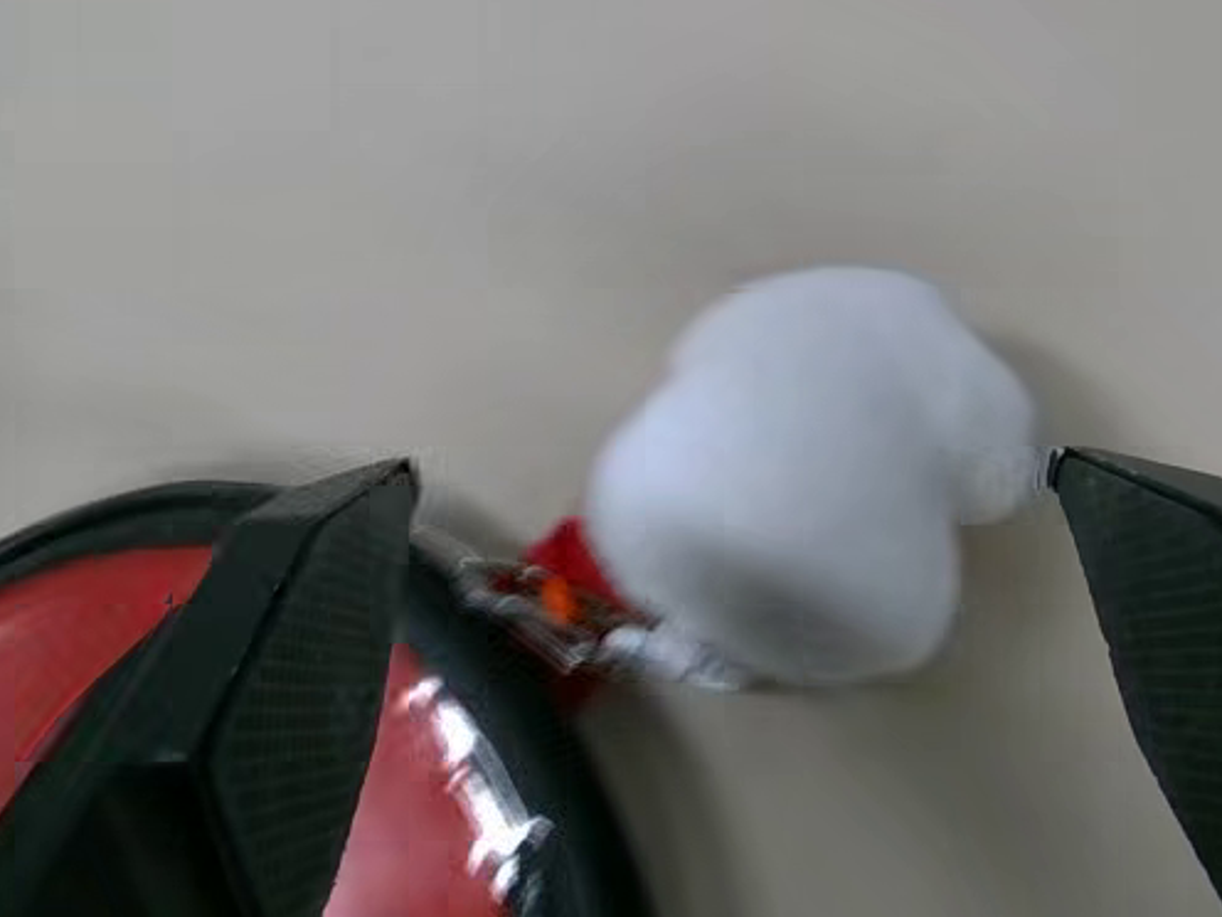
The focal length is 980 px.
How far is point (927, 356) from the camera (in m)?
0.134
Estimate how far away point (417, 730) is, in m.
0.151
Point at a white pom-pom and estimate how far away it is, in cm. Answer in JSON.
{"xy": [806, 474], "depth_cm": 12.7}
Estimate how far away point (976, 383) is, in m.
0.134
